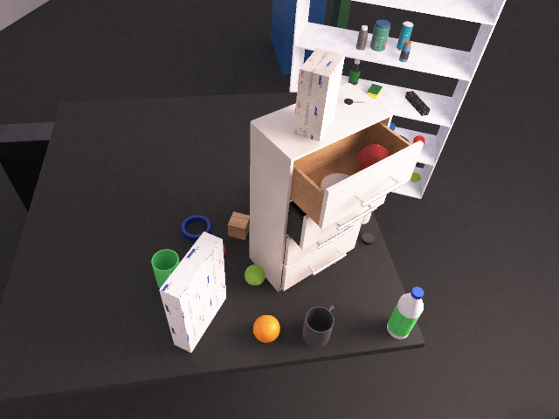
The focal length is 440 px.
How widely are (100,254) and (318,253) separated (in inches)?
27.06

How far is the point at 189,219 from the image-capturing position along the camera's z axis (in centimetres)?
148.2

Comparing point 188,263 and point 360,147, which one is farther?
point 360,147

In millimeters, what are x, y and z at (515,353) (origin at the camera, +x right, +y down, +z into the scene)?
(1116, 678, 2074)

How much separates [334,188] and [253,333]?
55.1 cm

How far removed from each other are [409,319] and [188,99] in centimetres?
136.7

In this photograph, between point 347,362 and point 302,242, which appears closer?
point 302,242

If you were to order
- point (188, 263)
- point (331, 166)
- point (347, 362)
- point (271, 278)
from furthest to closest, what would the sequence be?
point (347, 362) > point (271, 278) > point (331, 166) > point (188, 263)

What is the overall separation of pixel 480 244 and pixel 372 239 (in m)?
1.33

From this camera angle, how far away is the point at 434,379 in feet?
6.46

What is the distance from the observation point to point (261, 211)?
1.18m

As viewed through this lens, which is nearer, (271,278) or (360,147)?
(360,147)

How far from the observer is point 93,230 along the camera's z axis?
4.771 feet

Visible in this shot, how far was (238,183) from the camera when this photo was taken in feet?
5.38

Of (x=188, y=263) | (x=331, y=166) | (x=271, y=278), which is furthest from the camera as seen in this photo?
(x=271, y=278)

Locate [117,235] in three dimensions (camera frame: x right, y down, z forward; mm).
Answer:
(-534, 85, 1448)

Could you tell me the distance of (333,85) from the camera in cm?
92.3

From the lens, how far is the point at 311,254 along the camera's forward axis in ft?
4.20

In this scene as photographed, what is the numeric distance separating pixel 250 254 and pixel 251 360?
0.34 metres

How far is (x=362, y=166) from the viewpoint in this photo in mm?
1081

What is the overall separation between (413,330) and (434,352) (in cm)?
90.6

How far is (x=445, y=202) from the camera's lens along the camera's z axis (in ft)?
8.92

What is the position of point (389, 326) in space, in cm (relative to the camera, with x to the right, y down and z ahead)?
(31.4, 33.4, 125.7)
